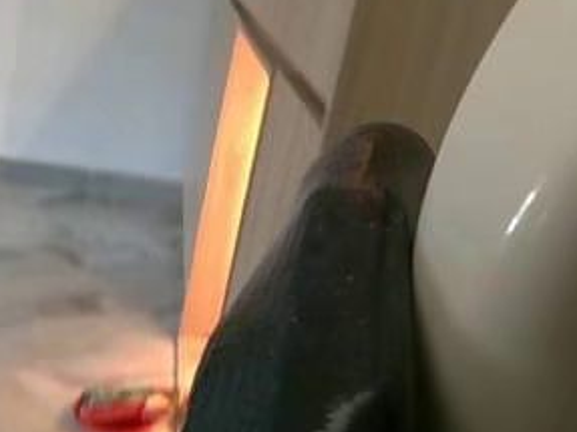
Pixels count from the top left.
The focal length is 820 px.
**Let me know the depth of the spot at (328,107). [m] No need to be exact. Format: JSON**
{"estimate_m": 0.70}

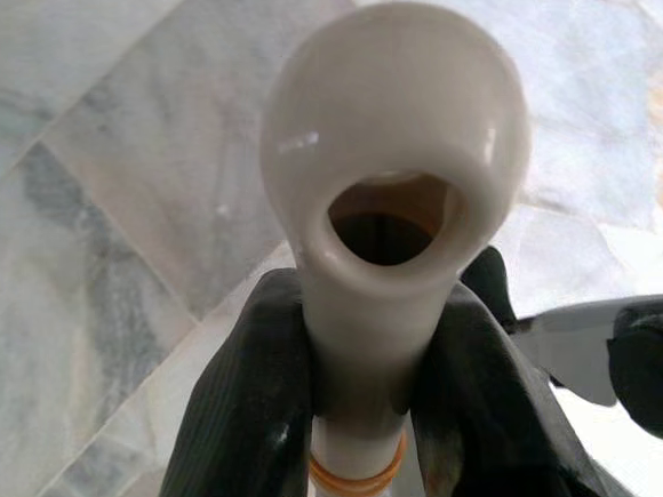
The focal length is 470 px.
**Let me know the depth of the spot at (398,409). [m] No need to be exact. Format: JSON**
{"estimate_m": 0.08}

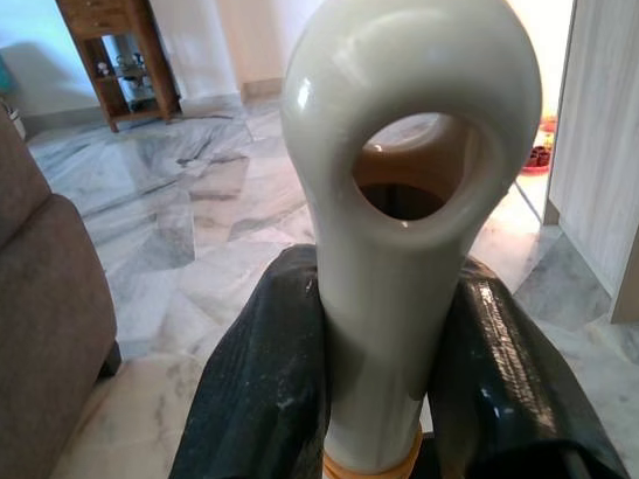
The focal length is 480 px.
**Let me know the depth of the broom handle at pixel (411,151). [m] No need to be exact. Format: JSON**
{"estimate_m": 0.06}

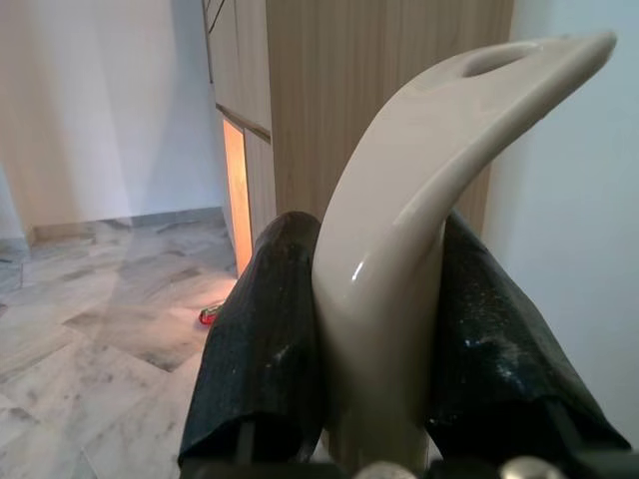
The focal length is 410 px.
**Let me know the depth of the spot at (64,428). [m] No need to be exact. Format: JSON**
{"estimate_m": 1.07}

